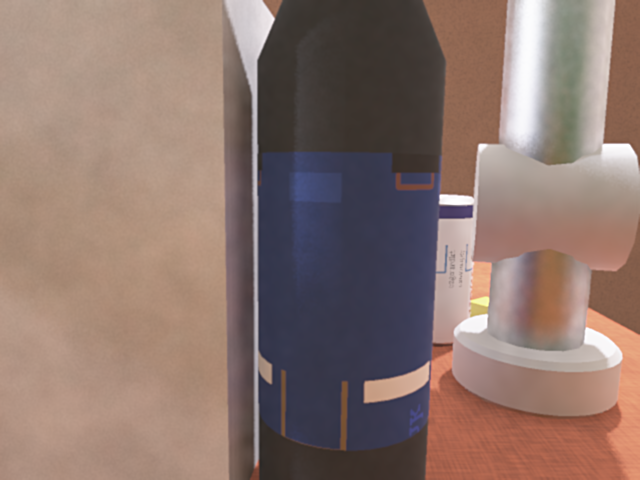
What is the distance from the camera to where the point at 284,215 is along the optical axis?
179mm

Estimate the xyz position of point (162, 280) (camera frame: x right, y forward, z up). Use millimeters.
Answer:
(-59, 183, -15)

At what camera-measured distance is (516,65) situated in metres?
0.30

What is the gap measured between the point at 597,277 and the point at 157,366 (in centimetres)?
301.6

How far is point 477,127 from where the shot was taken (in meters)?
2.64

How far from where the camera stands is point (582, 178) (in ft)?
0.91

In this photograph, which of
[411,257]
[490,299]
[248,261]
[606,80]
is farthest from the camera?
[490,299]

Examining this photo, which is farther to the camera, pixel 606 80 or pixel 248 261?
pixel 606 80

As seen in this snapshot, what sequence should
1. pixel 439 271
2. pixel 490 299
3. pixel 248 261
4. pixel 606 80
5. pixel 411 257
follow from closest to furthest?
pixel 411 257 < pixel 248 261 < pixel 606 80 < pixel 490 299 < pixel 439 271

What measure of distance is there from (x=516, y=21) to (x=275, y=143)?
20.5 cm

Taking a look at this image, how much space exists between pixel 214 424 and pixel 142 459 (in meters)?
0.04

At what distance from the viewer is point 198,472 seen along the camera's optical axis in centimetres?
19.3

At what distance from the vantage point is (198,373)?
7.36 inches

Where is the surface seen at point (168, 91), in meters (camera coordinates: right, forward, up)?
(-0.054, 0.173, 0.053)

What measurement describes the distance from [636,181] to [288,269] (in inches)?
8.33

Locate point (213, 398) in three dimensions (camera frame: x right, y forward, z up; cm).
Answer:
(-4.1, 18.8, -6.1)

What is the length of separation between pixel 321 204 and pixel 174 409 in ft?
0.33

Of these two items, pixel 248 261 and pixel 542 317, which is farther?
pixel 542 317

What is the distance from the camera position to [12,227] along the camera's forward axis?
0.613 feet

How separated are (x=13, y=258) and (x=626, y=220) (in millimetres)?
301

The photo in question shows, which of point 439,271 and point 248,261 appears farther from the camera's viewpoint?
point 439,271

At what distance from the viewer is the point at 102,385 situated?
0.631 feet

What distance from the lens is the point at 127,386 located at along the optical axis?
0.627 feet
